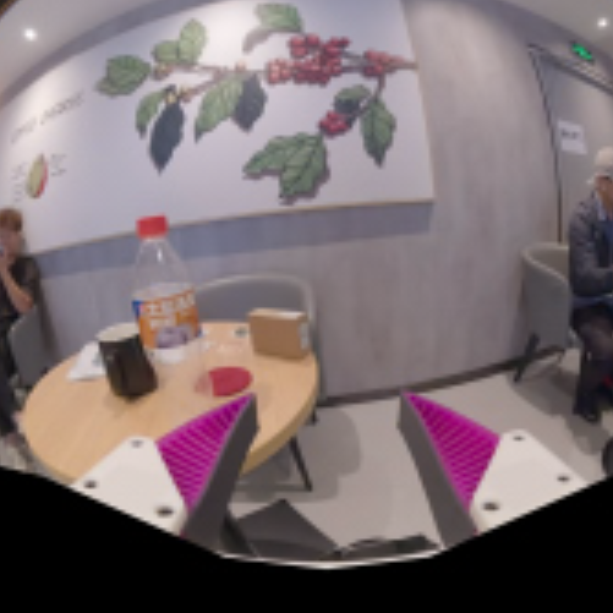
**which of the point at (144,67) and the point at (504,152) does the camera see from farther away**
the point at (504,152)

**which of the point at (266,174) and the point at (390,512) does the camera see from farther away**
the point at (266,174)

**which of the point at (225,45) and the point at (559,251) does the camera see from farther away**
the point at (559,251)

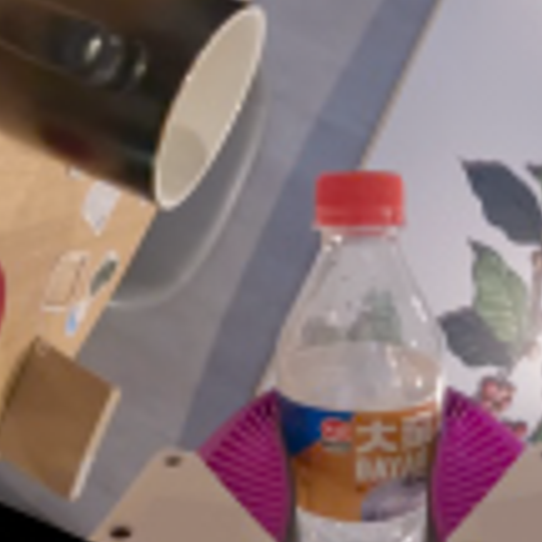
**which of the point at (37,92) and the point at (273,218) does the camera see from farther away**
the point at (273,218)

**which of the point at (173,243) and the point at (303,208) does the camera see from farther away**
the point at (303,208)

